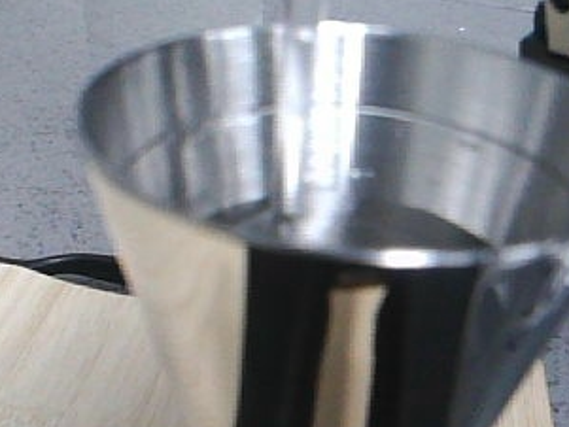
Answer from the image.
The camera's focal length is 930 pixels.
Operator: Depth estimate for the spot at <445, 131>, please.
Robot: About 11.3 cm.
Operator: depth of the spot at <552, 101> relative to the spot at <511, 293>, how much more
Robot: About 3.7 cm.
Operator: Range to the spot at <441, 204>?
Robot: About 11.4 cm.
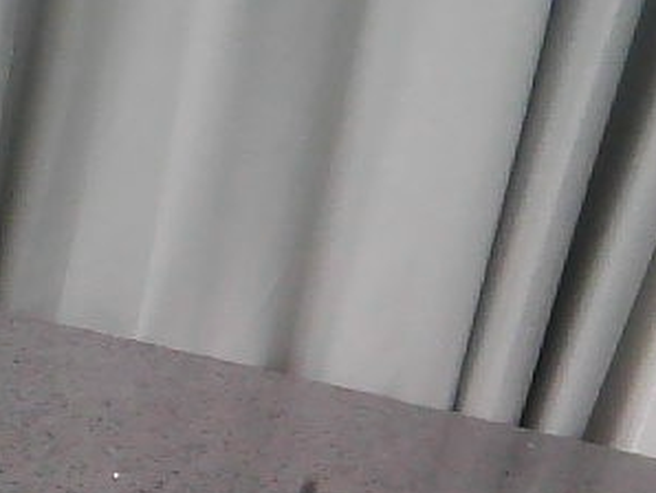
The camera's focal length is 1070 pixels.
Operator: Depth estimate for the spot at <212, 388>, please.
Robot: About 71.5 cm.
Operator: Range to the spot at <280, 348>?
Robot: About 77.8 cm.
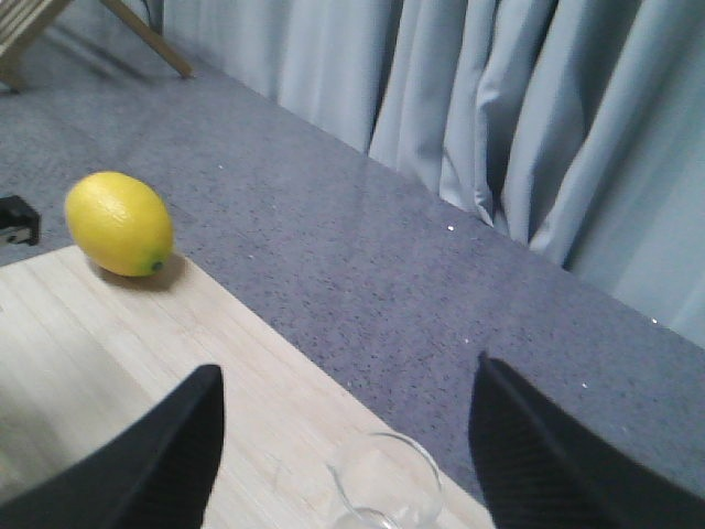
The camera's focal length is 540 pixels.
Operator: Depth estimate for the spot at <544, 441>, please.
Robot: About 8.1 cm.
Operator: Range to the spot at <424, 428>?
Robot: About 36.3 cm.
